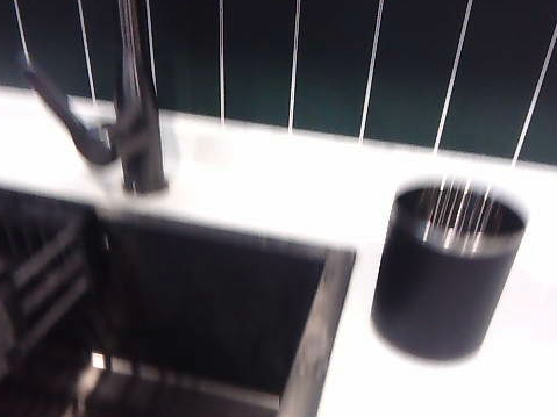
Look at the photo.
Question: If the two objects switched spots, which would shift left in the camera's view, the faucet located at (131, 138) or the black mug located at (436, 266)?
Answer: The black mug

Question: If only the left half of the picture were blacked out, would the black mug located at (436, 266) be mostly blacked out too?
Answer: No

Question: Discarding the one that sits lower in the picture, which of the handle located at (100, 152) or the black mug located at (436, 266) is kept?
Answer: The handle

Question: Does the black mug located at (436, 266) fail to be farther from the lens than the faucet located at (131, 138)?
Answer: Yes

